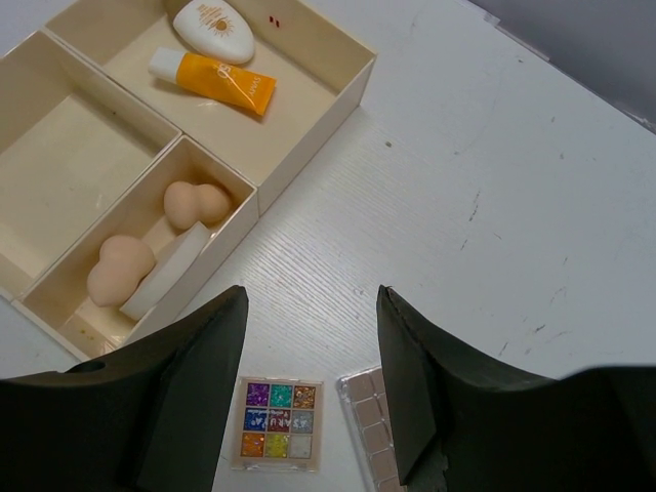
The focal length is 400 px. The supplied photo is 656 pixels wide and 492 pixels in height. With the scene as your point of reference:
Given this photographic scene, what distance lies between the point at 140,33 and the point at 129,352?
1.407 feet

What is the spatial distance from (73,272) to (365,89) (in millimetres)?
325

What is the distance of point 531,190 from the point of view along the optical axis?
16.62 inches

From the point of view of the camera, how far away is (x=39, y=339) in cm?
32.4

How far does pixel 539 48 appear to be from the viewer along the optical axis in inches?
19.70

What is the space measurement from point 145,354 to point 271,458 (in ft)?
0.901

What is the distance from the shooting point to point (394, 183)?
0.403 m

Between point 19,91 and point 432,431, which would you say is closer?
point 432,431

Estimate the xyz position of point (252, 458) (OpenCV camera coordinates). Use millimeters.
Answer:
(-60, 164, 317)

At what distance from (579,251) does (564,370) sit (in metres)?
0.123

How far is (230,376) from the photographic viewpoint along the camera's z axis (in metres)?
0.125

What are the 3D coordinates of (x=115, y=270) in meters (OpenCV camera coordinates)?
(-0.153, 0.013, 0.287)

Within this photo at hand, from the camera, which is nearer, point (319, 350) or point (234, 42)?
point (319, 350)

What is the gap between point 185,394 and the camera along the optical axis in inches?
3.41

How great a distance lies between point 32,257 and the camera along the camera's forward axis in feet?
1.106

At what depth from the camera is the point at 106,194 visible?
358 millimetres

